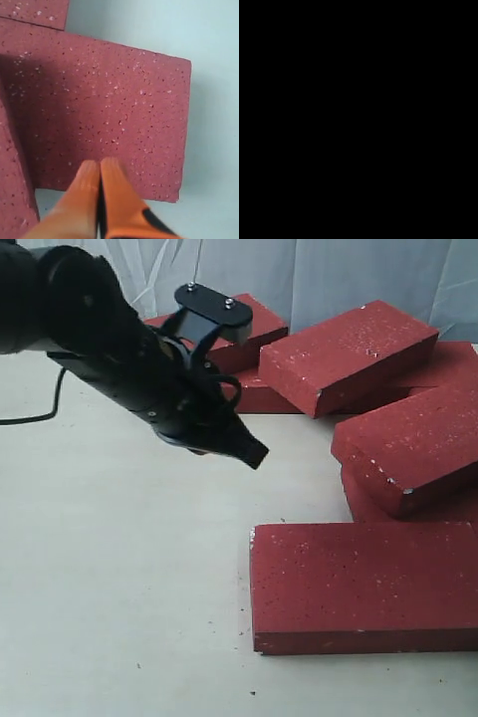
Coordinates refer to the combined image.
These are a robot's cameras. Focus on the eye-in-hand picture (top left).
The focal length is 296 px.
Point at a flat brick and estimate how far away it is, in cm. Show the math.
Position in the image: (110, 109)
Edges: (38, 186), (70, 34)
Size in the image = √((70 − 38)² + (186 − 34)²) = 155 px
Real size ≈ 11.6 cm
Distance = focal length × real size ÷ size in the image = 296 × 11.6 ÷ 155 = 22.2 cm
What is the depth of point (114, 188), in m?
0.09
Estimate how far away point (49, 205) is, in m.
0.26
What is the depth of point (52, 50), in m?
0.23
